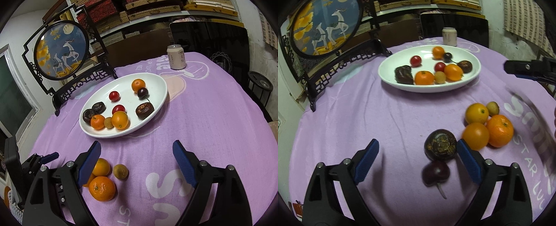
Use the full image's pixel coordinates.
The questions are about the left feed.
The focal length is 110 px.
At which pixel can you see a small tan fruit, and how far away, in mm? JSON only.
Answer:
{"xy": [121, 171], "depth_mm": 149}

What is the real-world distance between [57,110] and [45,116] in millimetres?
921

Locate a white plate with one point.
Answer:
[134, 123]

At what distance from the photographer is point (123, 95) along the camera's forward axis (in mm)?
333

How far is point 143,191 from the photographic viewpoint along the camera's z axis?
0.132 metres

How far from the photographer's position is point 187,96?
0.238 m

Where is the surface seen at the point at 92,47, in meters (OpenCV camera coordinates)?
(-0.533, -0.790, 1.015)

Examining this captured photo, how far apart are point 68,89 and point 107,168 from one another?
49.6 centimetres

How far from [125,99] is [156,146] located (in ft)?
0.579

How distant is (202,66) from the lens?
31.6 centimetres

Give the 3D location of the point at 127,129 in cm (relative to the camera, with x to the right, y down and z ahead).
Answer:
(-1.7, 2.8, 18.5)

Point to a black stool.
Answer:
(260, 87)

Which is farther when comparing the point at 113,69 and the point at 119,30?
the point at 119,30

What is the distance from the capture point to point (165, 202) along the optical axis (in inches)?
4.18

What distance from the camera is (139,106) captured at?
23.4cm

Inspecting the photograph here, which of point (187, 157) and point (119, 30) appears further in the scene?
point (119, 30)

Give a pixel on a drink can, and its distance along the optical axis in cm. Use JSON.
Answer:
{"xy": [176, 56], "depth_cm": 32.4}

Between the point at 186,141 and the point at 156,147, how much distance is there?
55 millimetres

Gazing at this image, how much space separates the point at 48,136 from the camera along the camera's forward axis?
0.341m

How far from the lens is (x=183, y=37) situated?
1885mm

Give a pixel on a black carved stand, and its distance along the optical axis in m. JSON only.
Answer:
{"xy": [60, 50], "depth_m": 0.338}

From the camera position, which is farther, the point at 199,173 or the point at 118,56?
the point at 118,56
